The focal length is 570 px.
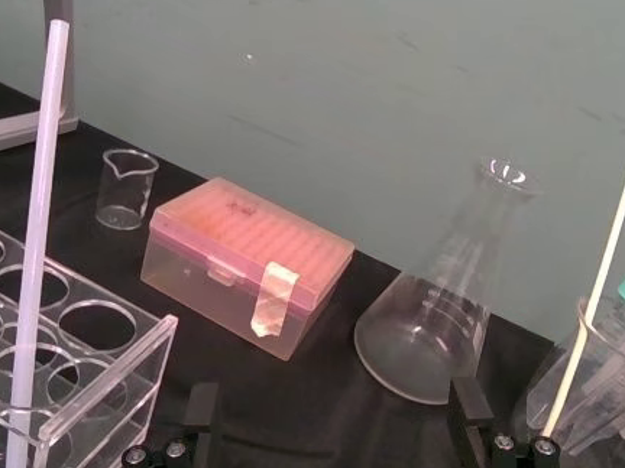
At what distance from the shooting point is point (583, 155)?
66.4 centimetres

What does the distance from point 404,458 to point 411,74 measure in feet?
1.623

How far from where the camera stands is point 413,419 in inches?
13.62

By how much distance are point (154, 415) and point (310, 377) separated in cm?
9.9

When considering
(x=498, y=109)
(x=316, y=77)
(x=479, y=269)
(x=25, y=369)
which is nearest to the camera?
(x=25, y=369)

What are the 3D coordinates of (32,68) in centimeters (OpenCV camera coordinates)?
(-43.5, -25.7, 85.9)

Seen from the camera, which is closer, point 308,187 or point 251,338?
point 251,338

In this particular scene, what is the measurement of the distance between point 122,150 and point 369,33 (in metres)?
0.391

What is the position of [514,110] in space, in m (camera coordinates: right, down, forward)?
(0.238, -0.147, 0.670)

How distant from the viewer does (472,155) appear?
70.4 centimetres

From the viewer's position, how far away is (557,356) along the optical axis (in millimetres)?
364

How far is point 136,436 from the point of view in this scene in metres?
0.263

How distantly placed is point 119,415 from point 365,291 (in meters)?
0.263

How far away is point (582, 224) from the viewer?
2.276 feet

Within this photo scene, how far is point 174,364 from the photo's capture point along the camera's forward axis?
322 mm

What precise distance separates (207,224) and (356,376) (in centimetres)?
13.3

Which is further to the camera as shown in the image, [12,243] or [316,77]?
[316,77]

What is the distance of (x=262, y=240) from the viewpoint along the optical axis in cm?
36.2

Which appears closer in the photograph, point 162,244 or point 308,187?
point 162,244

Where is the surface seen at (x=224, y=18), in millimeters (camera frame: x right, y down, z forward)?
(-116, -287, 737)

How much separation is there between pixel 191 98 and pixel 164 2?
0.135 m

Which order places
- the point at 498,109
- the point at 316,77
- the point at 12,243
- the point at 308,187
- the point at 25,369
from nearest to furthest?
1. the point at 25,369
2. the point at 12,243
3. the point at 498,109
4. the point at 316,77
5. the point at 308,187

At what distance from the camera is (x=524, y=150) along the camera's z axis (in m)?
0.683
